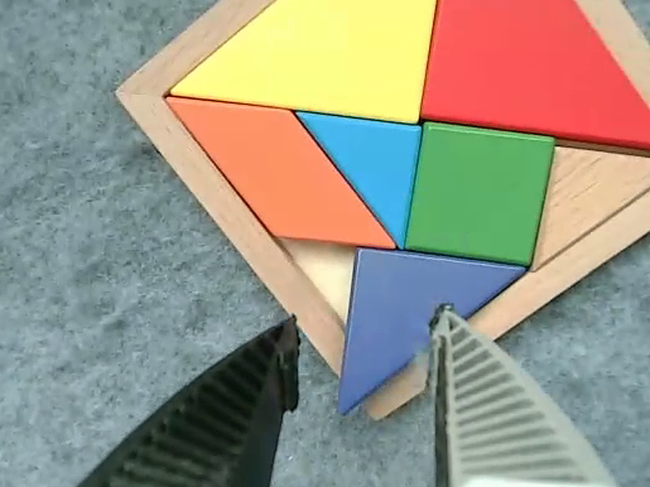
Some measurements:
Operator: how wide the green square is? Tell me briefly.
Robot: From the image, the width of the green square is estimated at 1.4 inches.
Operator: Guess how far the green square is from the lens. Tell me briefly.
Robot: In camera coordinates, the green square has a depth of 6.0 inches.
